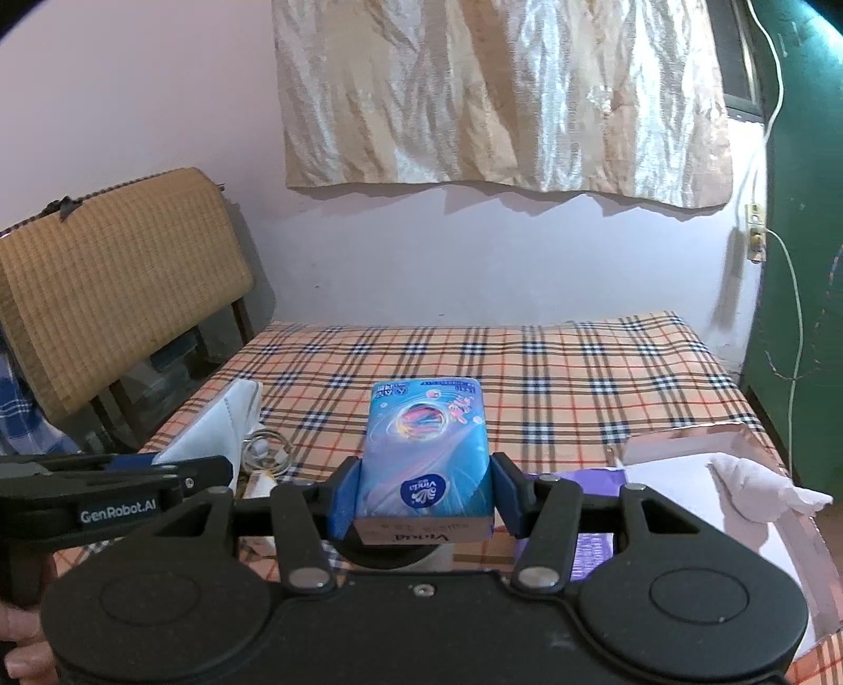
Operator: 2 cm wide hole, the small blue box at 425,479 pass or not
Robot: Nope.
Operator: Distance from the small blue box at 425,479 to the purple packet at 595,481, in centimeters? A rough figure will do. Reply in plain English.
Robot: About 22 cm apart.
